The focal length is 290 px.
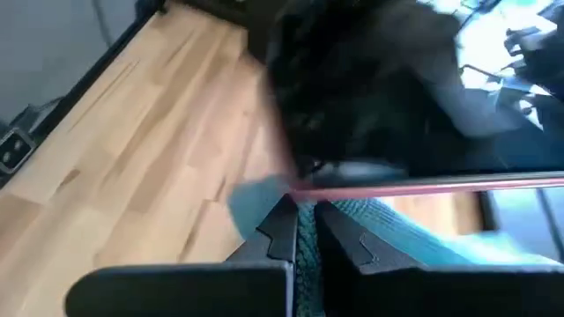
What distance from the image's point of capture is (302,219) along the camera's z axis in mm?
88

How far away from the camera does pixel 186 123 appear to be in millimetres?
477

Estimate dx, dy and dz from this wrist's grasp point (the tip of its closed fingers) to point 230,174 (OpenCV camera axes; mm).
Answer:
(-92, 5, 343)

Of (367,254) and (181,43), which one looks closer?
(367,254)

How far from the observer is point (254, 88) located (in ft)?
1.85

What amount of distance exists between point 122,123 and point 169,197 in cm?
14.8

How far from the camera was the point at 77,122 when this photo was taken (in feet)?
1.39

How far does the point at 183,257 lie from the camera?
37.1 centimetres

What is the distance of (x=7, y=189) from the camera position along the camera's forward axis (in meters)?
0.35

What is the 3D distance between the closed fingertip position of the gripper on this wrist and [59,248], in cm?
36.9

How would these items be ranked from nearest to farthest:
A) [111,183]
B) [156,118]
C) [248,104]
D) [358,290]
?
[358,290] < [111,183] < [156,118] < [248,104]

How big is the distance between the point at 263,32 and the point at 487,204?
59.7 centimetres

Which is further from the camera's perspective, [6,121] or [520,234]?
[520,234]

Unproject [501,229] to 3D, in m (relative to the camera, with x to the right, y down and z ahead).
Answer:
(0.426, 0.135, 0.547)

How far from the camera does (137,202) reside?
15.37 inches

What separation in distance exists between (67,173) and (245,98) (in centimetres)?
30.5

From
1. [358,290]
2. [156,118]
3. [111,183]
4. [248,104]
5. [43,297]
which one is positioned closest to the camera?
[358,290]

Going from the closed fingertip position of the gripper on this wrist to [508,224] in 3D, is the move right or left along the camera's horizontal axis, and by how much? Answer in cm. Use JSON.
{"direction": "right", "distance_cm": 44.1}

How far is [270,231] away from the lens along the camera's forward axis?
0.07 meters

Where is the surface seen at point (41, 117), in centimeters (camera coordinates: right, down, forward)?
(-35.1, -6.2, 41.3)

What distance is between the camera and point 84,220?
360 mm

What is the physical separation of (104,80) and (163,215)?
0.26 metres

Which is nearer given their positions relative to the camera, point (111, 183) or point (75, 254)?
point (75, 254)

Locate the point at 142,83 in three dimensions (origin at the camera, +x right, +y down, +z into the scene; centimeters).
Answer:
(-24.3, -13.4, 49.5)

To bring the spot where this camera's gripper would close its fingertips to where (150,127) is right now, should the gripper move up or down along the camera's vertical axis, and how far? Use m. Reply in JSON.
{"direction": "up", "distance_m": 0.071}

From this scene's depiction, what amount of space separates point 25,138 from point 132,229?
200 mm

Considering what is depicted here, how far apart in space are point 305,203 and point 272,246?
31 millimetres
